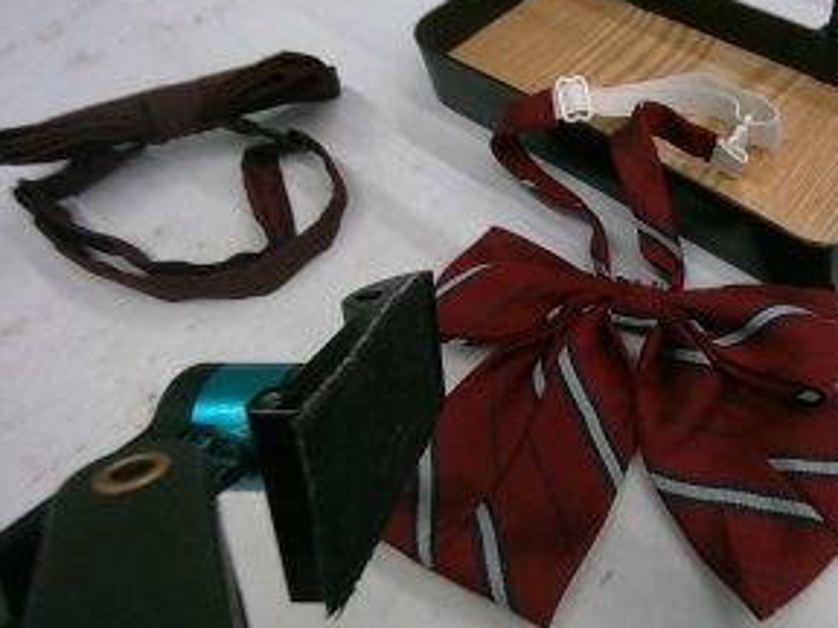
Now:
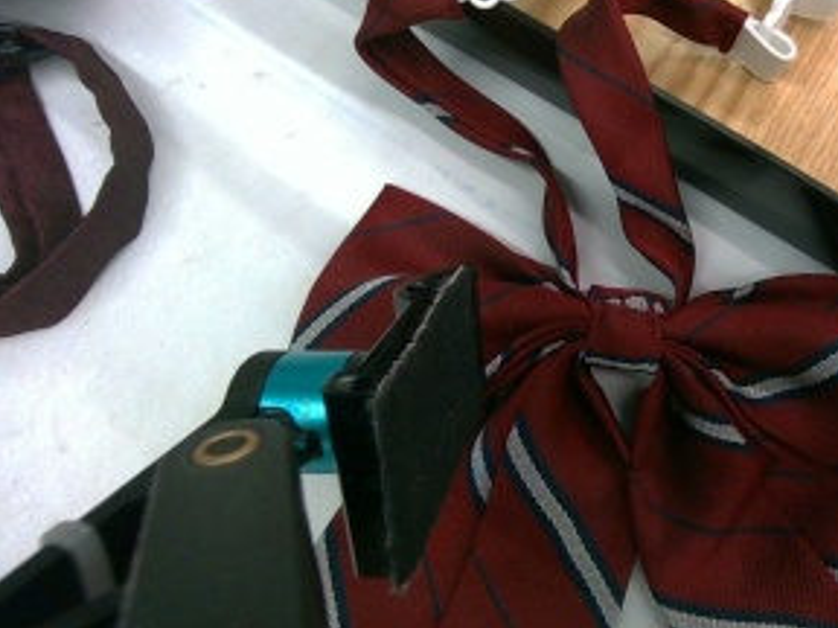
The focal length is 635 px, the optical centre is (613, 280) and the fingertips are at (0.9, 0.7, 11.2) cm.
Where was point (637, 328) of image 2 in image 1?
[645, 296]
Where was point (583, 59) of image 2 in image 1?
[623, 145]
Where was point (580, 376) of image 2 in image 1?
[608, 324]
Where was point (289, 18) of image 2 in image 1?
[441, 139]
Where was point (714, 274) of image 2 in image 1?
[696, 284]
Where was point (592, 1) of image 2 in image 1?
[631, 120]
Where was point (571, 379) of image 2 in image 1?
[602, 326]
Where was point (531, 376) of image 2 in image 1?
[576, 322]
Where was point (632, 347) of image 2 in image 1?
[642, 308]
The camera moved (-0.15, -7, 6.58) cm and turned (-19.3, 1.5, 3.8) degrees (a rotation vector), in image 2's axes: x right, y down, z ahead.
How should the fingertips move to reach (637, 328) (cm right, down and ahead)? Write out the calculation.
Same point in image 1: (645, 296)
Lens distortion: small
With the camera's turn undone = (645, 296) rotated by (19.3, -1.5, -3.8) degrees = (623, 74)
Disparity in y = 74 - 328 = -254 px
Pixels from centre = 74 - 280 = -206 px
Depth = (focal length * move down - pixels from centre * move ahead) / disparity = (635 * (-7) - (-206) * 6.58) / (-254) = (-4445 - (-1355.48)) / (-254) = -3089.52 / (-254) = 12.2 cm
Right of the camera = (x - centre x) * depth / focal length = (637 - 613) * 12.2 / 635 = 0.5 cm
Down from the camera = (y - centre y) * depth / focal length = (328 - 280) * 12.2 / 635 = 0.9 cm
Offset = (right, down, depth) - fingertips = (0.5, 0.9, 12.2) - (0.9, 0.7, 11.2) = (-0.4, 0.2, 1.0) cm
Between the fingers? maybe
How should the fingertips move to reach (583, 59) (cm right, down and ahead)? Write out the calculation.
Same point in image 1: (623, 145)
Lens distortion: small
With the camera's turn undone = (623, 145) rotated by (19.3, -1.5, -3.8) degrees = (588, -106)
Disparity in y = -106 - 59 = -165 px
Pixels from centre = -106 - 280 = -386 px
Depth = (focal length * move down - pixels from centre * move ahead) / disparity = (635 * (-7) - (-386) * 6.58) / (-165) = (-4445 - (-2539.88)) / (-165) = -1905.12 / (-165) = 11.5 cm
Right of the camera = (x - centre x) * depth / focal length = (583 - 613) * 11.5 / 635 = -0.5 cm
Down from the camera = (y - centre y) * depth / focal length = (59 - 280) * 11.5 / 635 = -4.0 cm
Offset = (right, down, depth) - fingertips = (-0.5, -4.0, 11.5) - (0.9, 0.7, 11.2) = (-1.4, -4.7, 0.3) cm
Between the fingers? no
